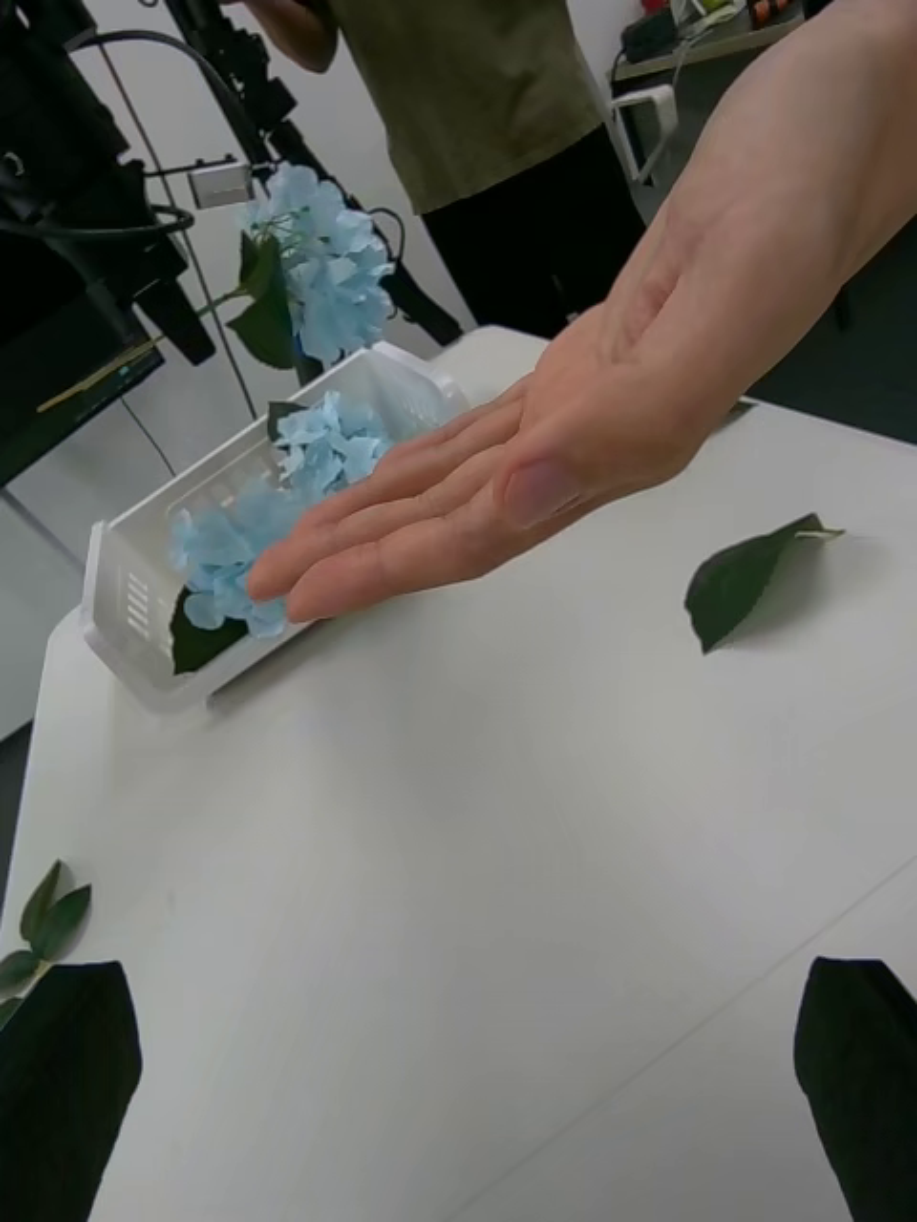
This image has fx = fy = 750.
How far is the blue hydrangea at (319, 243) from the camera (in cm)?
53.0
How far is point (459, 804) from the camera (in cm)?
44.2
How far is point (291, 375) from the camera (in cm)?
220.7
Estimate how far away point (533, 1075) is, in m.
0.32
